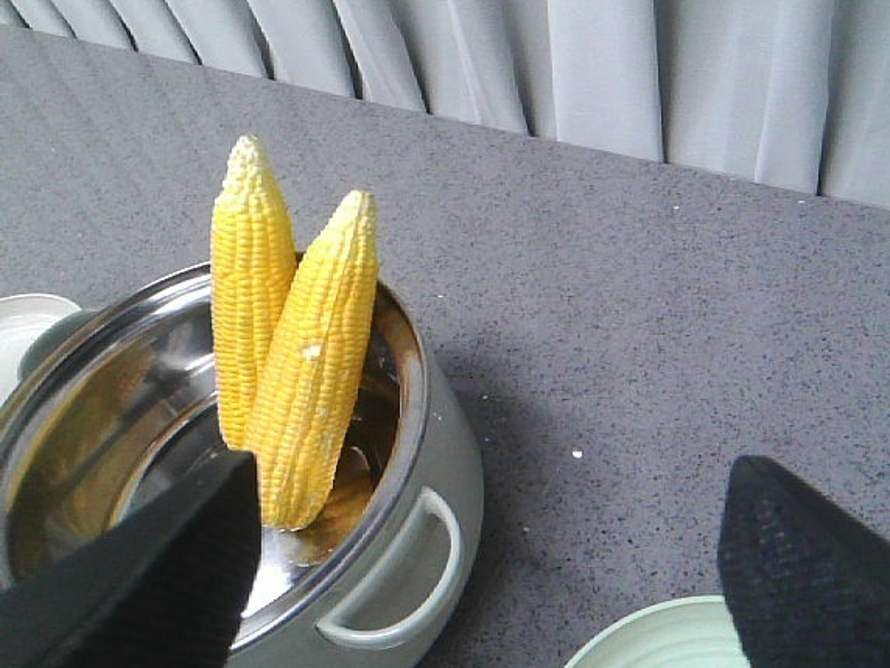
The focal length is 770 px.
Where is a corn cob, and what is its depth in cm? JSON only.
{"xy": [308, 385], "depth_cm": 37.8}
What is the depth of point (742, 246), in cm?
57.0
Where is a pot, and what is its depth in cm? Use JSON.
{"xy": [112, 416], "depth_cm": 44.4}
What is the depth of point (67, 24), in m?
1.030
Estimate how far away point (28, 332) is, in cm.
63.6
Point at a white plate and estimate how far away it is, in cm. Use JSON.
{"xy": [669, 657], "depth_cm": 38.1}
